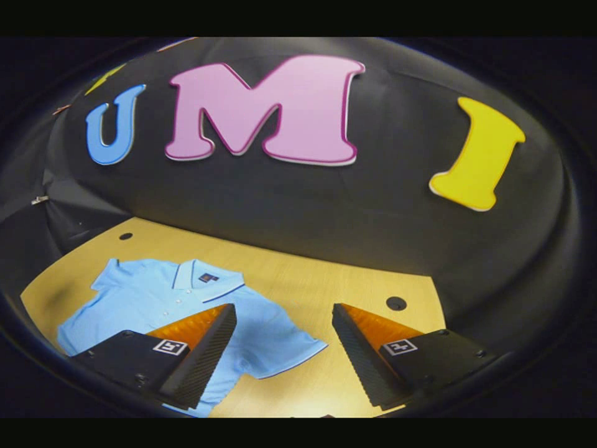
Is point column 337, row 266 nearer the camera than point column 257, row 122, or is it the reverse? point column 257, row 122
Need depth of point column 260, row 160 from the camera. about 36.4 cm
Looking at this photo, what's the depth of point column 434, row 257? about 45.2 cm
